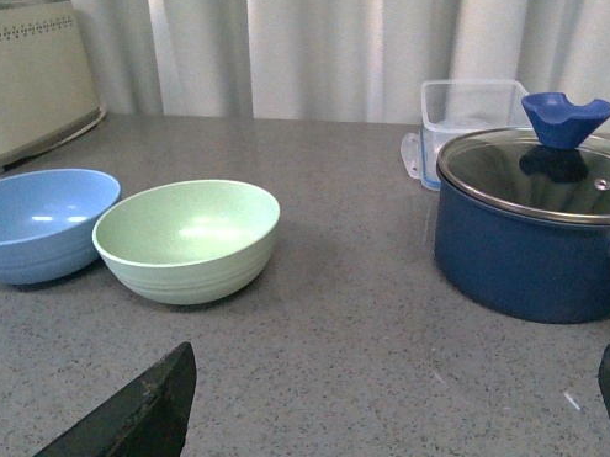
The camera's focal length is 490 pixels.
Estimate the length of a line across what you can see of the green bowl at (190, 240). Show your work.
Real span ≈ 12.5 cm
Edge pixels: (94, 242), (274, 242)
Span in the image = 274 − 94 = 180 px
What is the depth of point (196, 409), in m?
0.282
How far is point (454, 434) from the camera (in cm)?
26.8
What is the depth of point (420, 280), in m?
0.396
